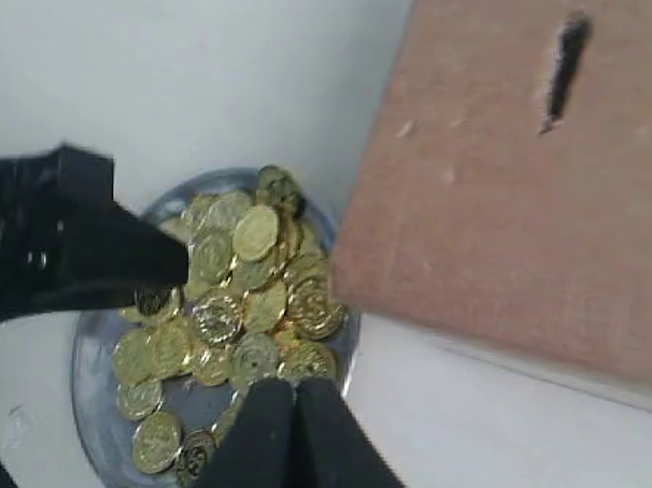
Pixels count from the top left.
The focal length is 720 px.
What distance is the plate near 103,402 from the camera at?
Close to 0.448 metres.
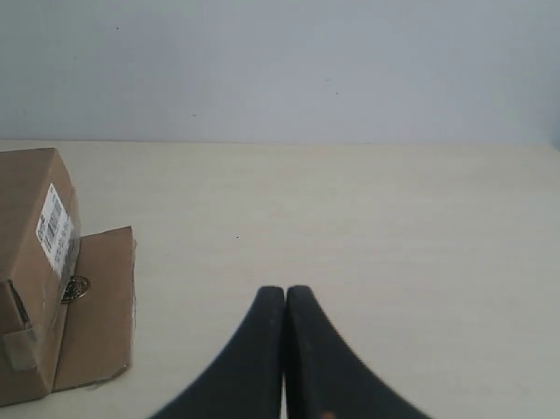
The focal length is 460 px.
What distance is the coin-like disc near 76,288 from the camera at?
Close to 0.412 metres.
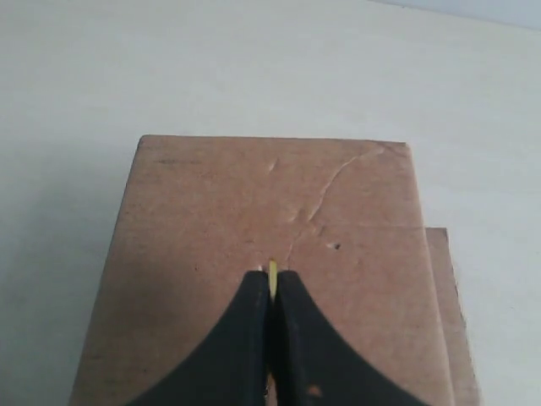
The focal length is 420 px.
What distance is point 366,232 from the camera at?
Close to 0.180 metres.
